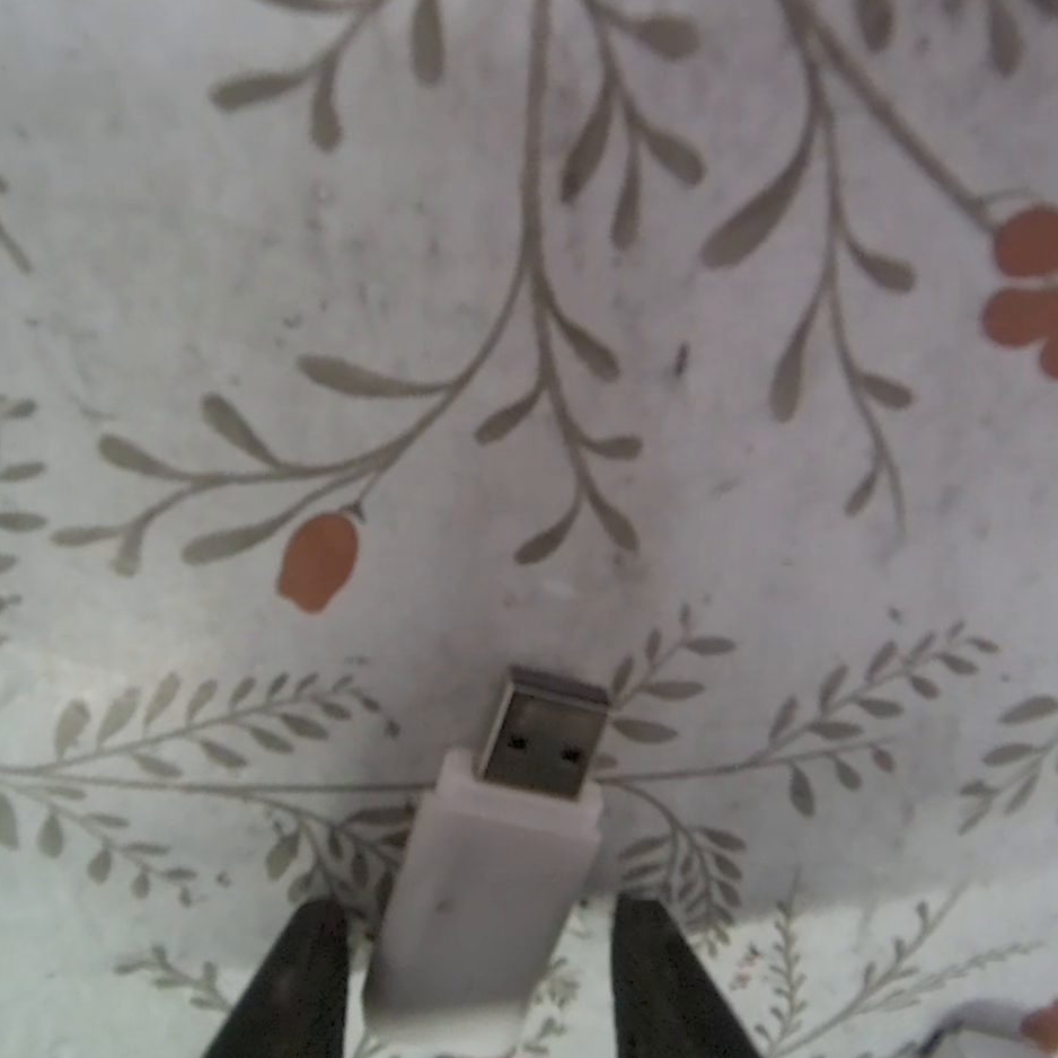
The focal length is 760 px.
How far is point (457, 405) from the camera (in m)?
0.07
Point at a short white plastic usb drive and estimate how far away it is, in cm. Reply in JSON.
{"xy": [507, 823], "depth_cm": 8.5}
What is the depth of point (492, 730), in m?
0.09
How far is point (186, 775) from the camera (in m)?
0.09
